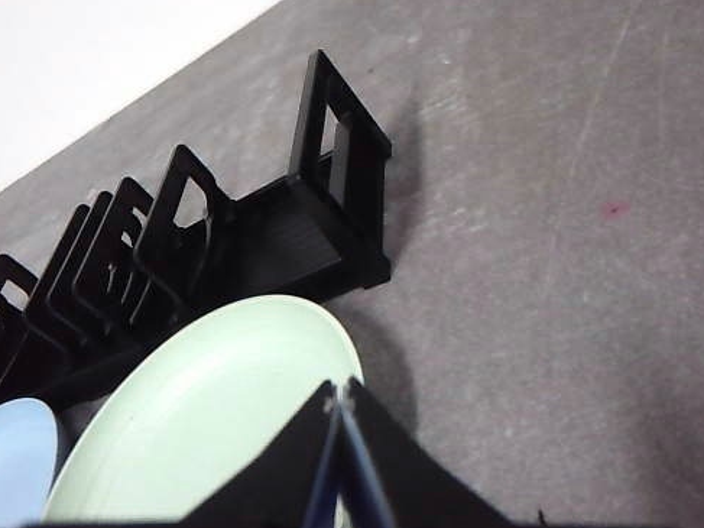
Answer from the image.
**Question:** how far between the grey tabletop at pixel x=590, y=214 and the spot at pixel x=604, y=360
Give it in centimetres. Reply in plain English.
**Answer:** The grey tabletop at pixel x=590, y=214 and the spot at pixel x=604, y=360 are 7.4 cm apart.

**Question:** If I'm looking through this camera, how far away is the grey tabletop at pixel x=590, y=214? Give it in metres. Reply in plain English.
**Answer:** The camera is separated from the grey tabletop at pixel x=590, y=214 by 0.284 m.

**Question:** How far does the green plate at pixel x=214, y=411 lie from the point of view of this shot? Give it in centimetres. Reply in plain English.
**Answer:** Along the camera's viewing axis, the green plate at pixel x=214, y=411 is 33.6 cm out.

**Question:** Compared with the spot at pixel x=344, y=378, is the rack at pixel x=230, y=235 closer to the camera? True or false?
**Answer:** False

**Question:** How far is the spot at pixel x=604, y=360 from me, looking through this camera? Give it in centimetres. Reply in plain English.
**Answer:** The camera sees the spot at pixel x=604, y=360 at a depth of 23.8 cm.

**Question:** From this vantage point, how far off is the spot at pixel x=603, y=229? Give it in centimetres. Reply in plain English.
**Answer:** The camera is separated from the spot at pixel x=603, y=229 by 27.5 cm.

